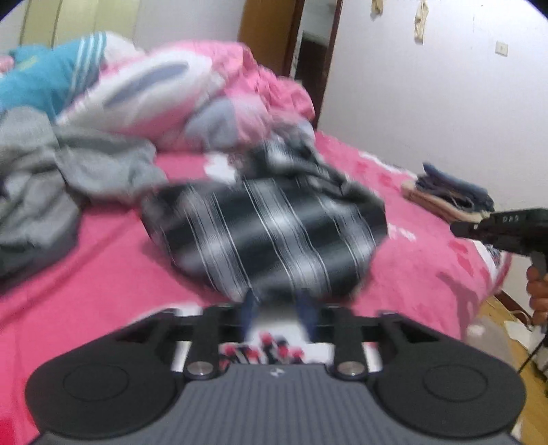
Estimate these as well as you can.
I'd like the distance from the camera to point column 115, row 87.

About 38.0 centimeters from the camera.

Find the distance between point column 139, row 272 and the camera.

Point column 139, row 272 sits about 23.9 centimeters away.

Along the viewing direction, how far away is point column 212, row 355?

Roughly 6.6 centimeters from the viewpoint.

